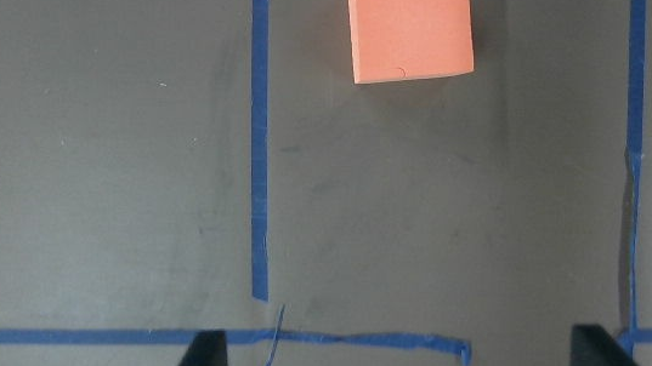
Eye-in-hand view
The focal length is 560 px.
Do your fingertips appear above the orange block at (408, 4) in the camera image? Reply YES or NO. NO
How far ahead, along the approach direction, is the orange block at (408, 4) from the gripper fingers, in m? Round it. 0.14
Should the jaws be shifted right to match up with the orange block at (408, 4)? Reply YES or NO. YES
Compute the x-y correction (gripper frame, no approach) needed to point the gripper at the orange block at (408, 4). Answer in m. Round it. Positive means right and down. [0.02, -0.11]
